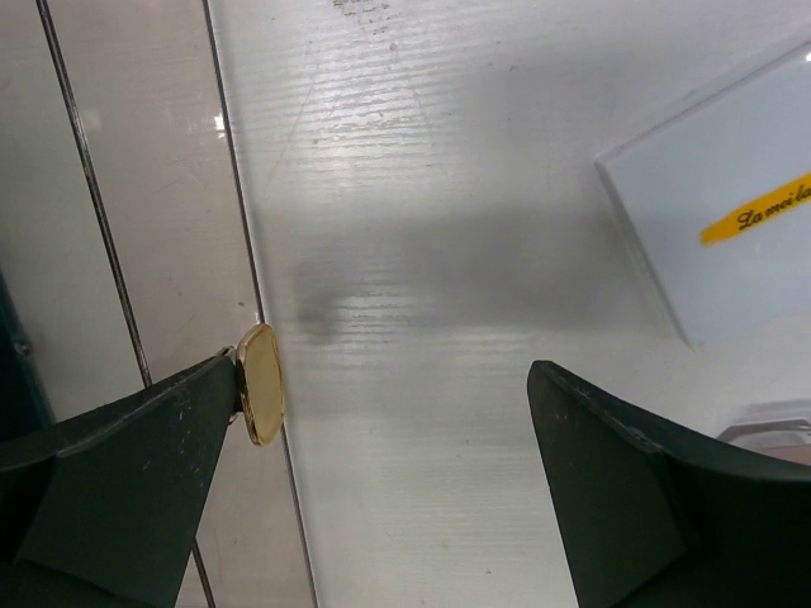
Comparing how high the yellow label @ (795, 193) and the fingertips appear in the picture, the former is higher.
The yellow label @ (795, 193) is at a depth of 0.15 m.
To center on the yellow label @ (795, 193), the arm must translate right.
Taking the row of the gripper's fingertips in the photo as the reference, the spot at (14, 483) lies below it.
